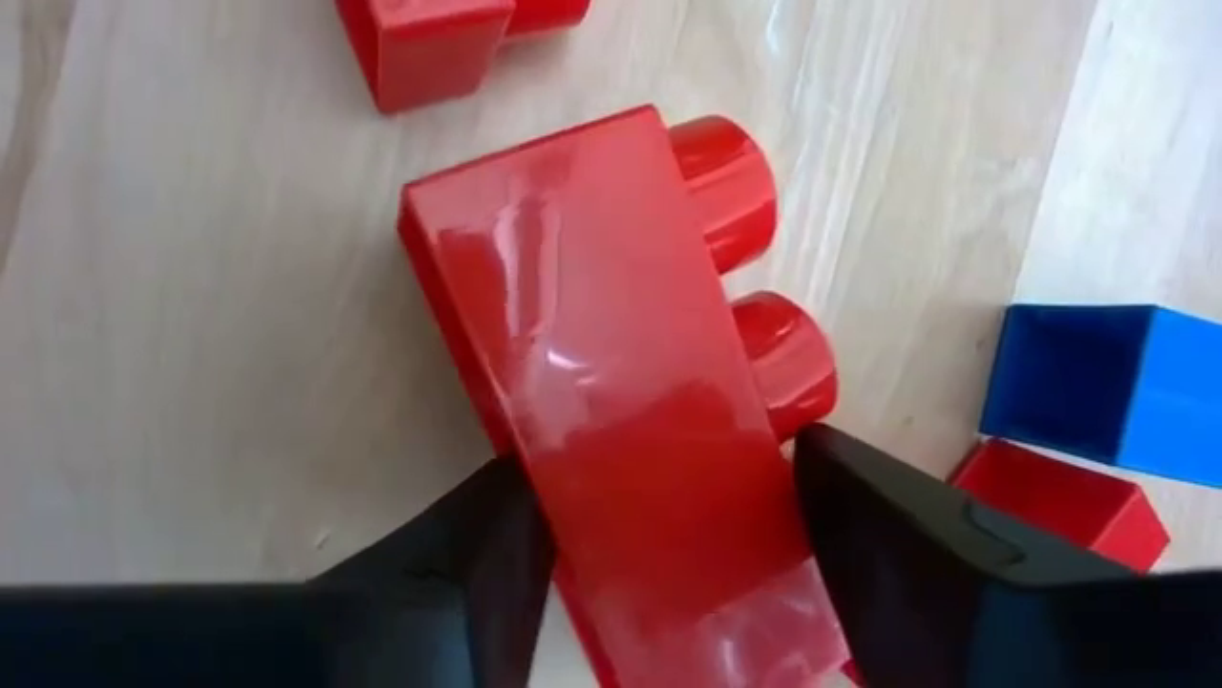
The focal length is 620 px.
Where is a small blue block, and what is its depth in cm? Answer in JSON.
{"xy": [1104, 385], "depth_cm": 12.2}
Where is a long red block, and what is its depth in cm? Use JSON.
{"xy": [1072, 499], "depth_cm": 11.9}
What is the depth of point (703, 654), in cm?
8.5
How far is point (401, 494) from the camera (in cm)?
10.4
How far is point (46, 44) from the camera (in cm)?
8.6
